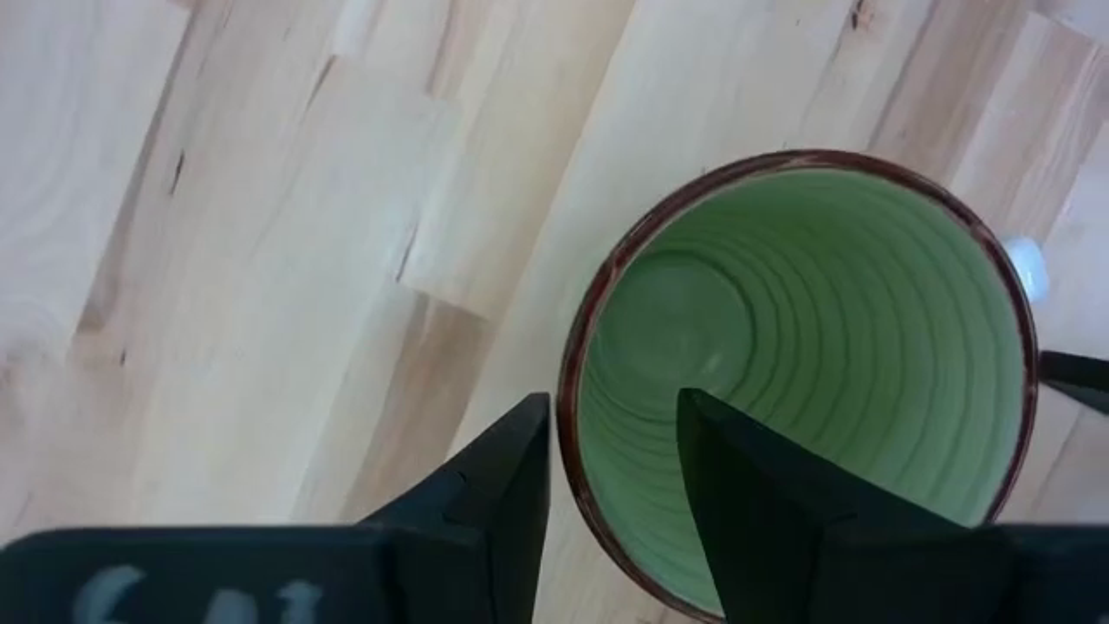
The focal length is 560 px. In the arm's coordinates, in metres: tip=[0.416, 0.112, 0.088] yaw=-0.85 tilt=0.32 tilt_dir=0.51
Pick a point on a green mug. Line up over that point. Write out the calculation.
Green mug: pixel (806, 292)
Where the gripper would land: (572, 363)
Gap right in the picture: about 0.059 m
Gap up in the picture: about 0.024 m
Picture right, in the arm's axes = (cos(yaw), sin(yaw)) = (cos(-0.85), sin(-0.85)) = (0.660, -0.751)
Picture up, in the arm's axes = (-sin(yaw), cos(yaw)) = (0.751, 0.660)
Move = gap right * picture right + gap up * picture up = 0.059 * (0.660, -0.751) + 0.024 * (0.751, 0.660) = (0.057, -0.028) m
Target = tip + move = (0.416, 0.112) + (0.057, -0.028) = (0.473, 0.084) m
Distance to move = sqrt(0.057^2 + (-0.028)^2) = 0.064 m
Lined up already (within 0.02 m)? 0.064 >= 0.02, so no
